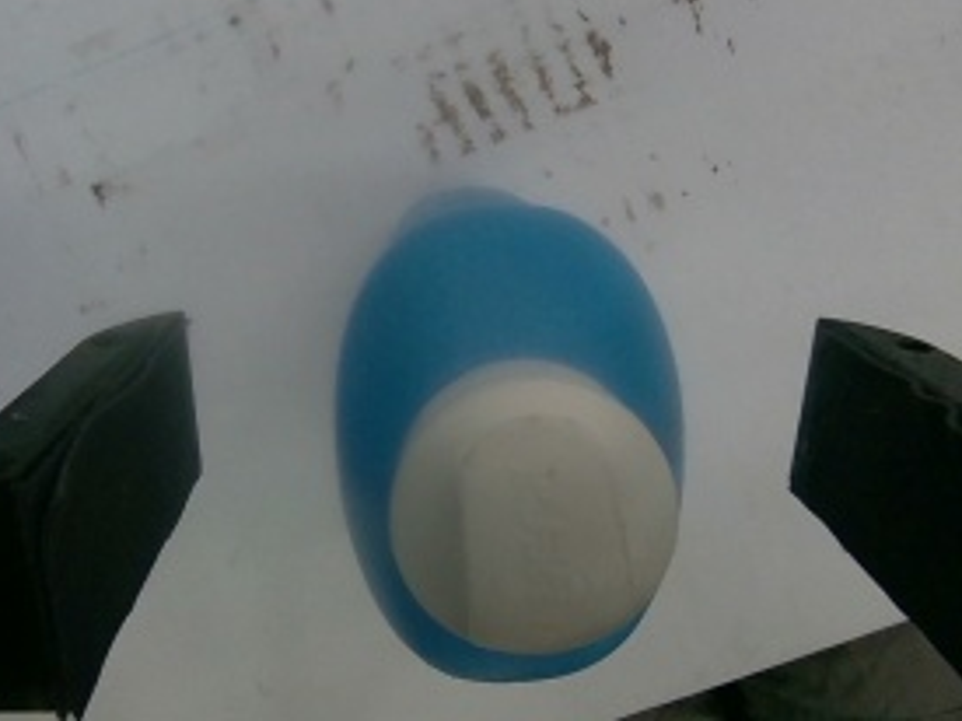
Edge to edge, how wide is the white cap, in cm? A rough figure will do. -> 3
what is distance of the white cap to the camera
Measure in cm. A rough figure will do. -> 8
